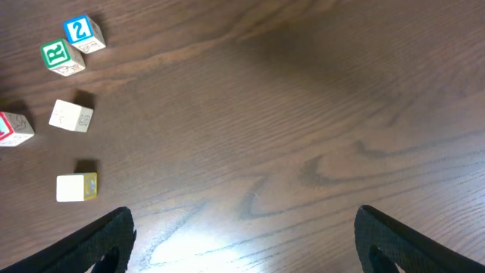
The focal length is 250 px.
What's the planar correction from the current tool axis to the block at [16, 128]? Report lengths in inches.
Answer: 10.4 inches to the left and 1.6 inches down.
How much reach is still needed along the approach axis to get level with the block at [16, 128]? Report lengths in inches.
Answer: 7.5 inches.
